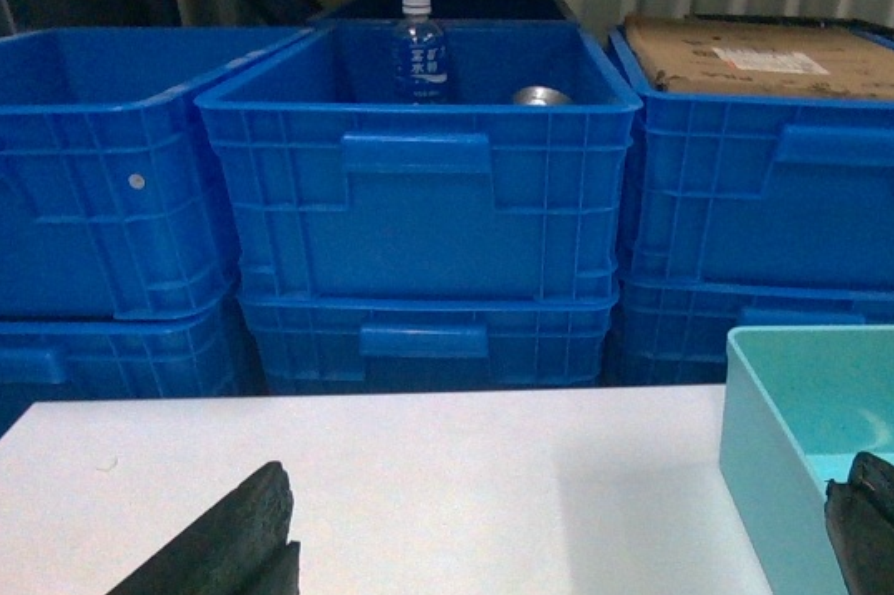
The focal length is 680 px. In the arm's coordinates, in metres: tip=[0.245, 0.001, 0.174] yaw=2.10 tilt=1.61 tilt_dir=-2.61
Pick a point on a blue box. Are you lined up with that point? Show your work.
Blue box: pixel (761, 436)
Going straight down, the gripper lands: below the image
Gap right in the image ≈ 0.127 m
Gap up in the image ≈ 0.209 m
Image right, in the arm's axes = (cos(yaw), sin(yaw)) = (cos(2.10), sin(2.10)) = (-0.505, 0.863)
Image up, in the arm's axes = (-sin(yaw), cos(yaw)) = (-0.863, -0.505)
Move = gap right · image right + gap up · image up = 0.127 · (-0.505, 0.863) + 0.209 · (-0.863, -0.505) = (-0.245, 0.004) m
Goal = tip + move = (0.245, 0.001) + (-0.245, 0.004) = (0.000, 0.005) m
Distance to move = √((-0.245)² + 0.004²) = 0.245 m
Lined up (within 0.02 m)? 0.245 ≥ 0.02, so no
